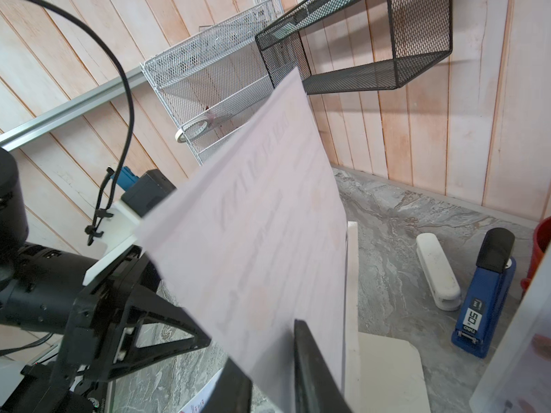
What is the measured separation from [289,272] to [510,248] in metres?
0.347

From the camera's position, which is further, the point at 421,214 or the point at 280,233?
the point at 421,214

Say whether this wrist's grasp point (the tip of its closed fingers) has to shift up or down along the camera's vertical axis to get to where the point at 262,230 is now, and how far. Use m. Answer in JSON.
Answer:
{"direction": "up", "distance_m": 0.041}

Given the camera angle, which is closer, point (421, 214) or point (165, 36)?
point (421, 214)

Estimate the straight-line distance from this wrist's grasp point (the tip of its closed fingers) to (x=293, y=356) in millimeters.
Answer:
10

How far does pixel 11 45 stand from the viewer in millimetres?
439

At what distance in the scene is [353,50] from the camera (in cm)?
49.4

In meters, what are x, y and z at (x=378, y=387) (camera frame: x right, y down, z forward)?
(0.129, 0.211, 0.291)

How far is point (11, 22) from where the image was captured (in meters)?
0.430

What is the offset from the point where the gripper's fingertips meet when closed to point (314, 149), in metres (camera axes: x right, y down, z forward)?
(0.026, -0.086, 0.062)

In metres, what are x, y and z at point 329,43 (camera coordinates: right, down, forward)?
(0.126, -0.356, 0.535)

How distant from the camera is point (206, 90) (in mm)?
567

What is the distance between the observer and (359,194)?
579 mm

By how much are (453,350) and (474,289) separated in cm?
7.5

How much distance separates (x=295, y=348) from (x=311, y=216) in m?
0.066

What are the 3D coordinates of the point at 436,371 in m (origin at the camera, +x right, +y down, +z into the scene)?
(0.194, 0.185, 0.279)

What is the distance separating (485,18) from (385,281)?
375mm

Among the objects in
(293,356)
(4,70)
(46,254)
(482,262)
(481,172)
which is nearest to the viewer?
(293,356)

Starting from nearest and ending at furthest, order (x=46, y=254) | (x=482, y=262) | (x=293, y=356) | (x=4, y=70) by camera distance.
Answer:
(x=293, y=356)
(x=46, y=254)
(x=482, y=262)
(x=4, y=70)

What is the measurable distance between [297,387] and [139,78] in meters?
0.643

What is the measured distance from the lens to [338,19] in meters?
0.486

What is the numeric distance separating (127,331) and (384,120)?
0.575 meters

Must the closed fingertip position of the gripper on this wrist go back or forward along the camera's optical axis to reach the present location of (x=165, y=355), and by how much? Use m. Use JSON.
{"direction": "forward", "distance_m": 0.097}

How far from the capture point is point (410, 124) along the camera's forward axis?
478 millimetres

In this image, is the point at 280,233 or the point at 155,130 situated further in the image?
the point at 155,130

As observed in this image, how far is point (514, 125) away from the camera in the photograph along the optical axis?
33.9cm

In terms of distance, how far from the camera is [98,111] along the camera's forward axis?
52.5cm
